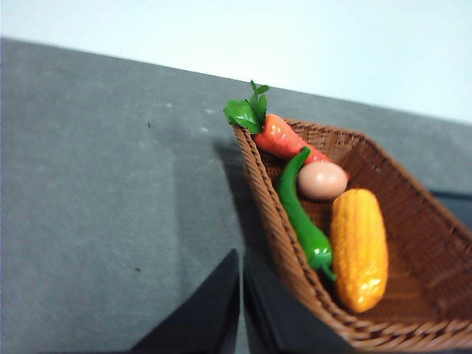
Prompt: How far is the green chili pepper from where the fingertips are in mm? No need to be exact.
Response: 184 millimetres

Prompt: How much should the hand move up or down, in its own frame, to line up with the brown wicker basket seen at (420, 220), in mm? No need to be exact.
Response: down by 91 millimetres

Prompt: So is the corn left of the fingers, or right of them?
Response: right

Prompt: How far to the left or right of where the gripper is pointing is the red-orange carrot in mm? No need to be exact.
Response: right by 48 millimetres

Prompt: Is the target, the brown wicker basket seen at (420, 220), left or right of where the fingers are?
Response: right

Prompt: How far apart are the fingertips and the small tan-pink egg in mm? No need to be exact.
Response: 260 millimetres

